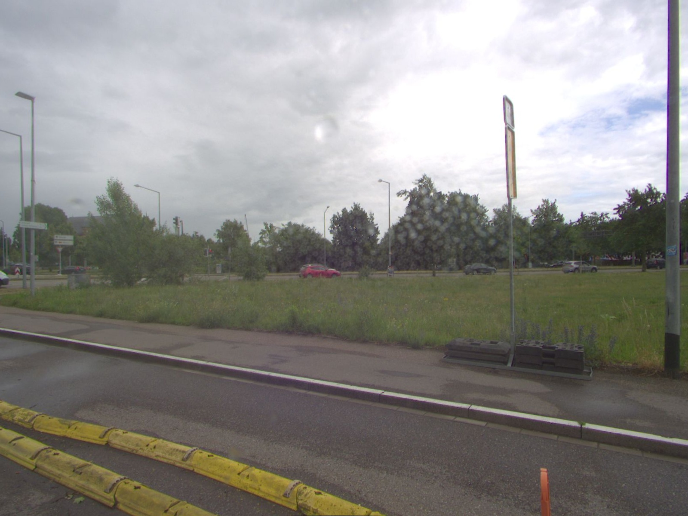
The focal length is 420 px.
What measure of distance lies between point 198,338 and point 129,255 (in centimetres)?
1812

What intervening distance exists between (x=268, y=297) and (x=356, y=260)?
179ft

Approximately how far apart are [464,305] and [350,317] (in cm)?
658

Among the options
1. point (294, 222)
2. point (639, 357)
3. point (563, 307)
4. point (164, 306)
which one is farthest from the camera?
point (294, 222)

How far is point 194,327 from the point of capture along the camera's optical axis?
9.57m

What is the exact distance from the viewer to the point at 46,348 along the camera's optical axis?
812cm

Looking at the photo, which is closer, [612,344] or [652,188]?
[612,344]

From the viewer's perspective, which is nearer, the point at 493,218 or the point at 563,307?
the point at 563,307

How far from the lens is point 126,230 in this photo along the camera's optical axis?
24.5 meters

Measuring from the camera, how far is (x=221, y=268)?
226 ft

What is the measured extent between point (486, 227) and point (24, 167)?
209ft

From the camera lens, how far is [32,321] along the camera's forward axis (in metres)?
11.0

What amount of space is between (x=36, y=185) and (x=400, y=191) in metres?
34.9

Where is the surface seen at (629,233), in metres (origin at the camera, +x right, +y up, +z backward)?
(35.84, 3.00, -53.77)

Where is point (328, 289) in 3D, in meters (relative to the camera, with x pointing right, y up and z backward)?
(-0.81, -1.61, -22.45)

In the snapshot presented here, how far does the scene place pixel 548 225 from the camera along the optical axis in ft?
261

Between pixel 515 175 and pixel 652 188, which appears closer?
pixel 515 175

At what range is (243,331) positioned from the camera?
29.5 ft

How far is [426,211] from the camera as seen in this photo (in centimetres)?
4749

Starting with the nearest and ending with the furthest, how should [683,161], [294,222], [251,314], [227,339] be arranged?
1. [683,161]
2. [227,339]
3. [251,314]
4. [294,222]

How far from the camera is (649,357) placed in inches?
218

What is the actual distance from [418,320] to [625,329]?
4.05m

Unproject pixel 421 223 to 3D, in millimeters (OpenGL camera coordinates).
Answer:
(7671, 3268, -42314)
